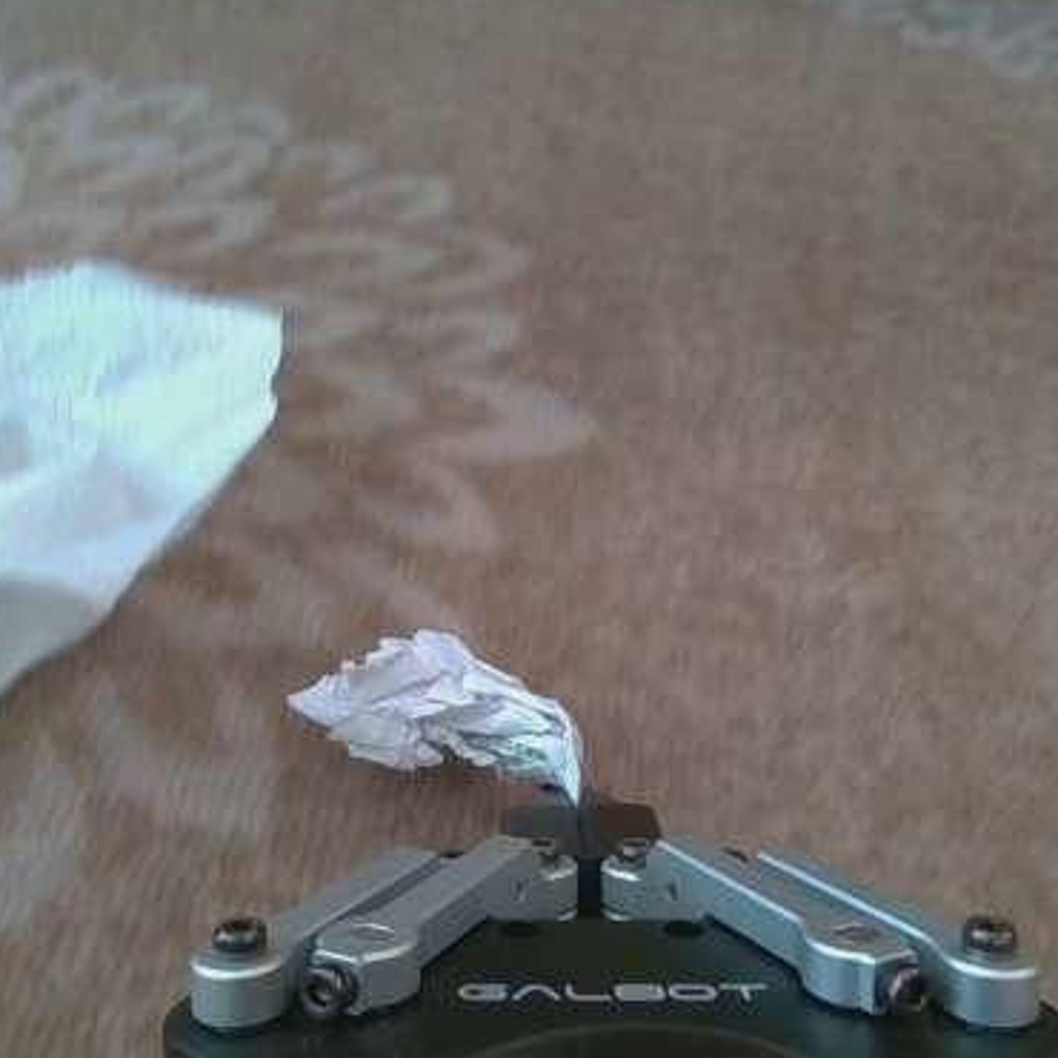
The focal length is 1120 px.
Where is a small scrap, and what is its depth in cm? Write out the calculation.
Location: (433, 701)
Opposite edges: (316, 682), (575, 730)
Span in the image = sqrt((575 - 316)**2 + (730 - 682)**2) = 263 px
Actual span ~ 5.5 cm
Distance from the camera = focal length * actual span / span in the image = 1120 * 5.5 / 263 = 23.4 cm
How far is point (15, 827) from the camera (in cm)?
22.2
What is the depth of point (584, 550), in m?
0.296
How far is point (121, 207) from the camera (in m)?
0.406
